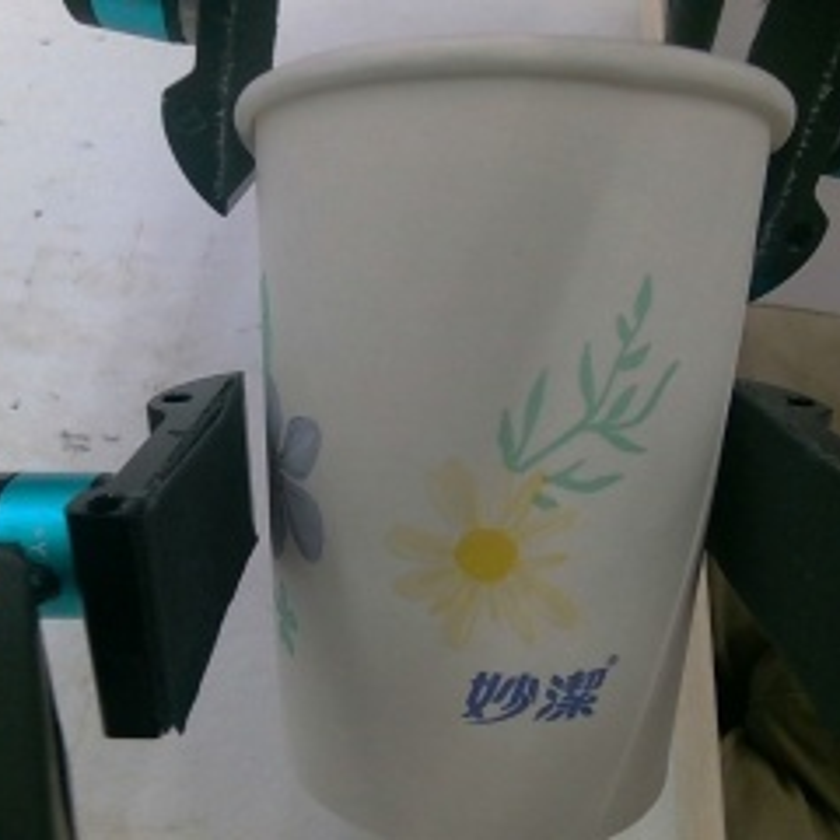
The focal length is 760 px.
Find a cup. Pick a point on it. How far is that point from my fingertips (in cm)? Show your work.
Where the fingertips would meet: pixel (474, 469), depth ~ 11.4 cm
Cup: pixel (491, 456), depth ~ 6.6 cm
Ahead = object depth - fingertip depth = 6.6 - 11.4 = -4.8 cm
Right of the fingertips ~ -0.2 cm
Down from the fingertips ~ -0.4 cm
Distance = sqrt(ahead**2 + right**2 + down**2) = sqrt((-4.8)**2 + (-0.2)**2 + (-0.4)**2) = 4.8 cm
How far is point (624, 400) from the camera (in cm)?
6.6
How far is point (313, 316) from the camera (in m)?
0.070
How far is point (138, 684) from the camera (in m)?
0.072
